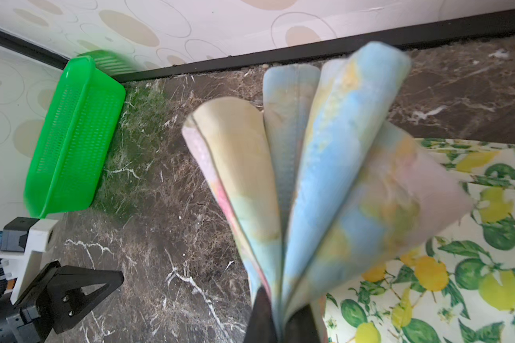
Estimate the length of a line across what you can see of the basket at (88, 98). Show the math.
True span ≈ 31.7 cm
Opposite edges: (51, 212), (97, 69)
Apparent span = √((97 - 51)² + (212 - 69)²) = 150 px
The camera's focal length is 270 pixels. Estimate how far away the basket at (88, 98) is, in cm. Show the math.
Distance from the camera = focal length × true span / apparent span = 270 × 31.7 / 150 = 57.1 cm
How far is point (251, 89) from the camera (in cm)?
40.0
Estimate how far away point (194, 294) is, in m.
0.378
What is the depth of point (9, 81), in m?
0.708
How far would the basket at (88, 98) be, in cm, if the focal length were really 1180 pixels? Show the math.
Distance from the camera = focal length × true span / apparent span = 1180 × 31.7 / 150 = 249.4 cm
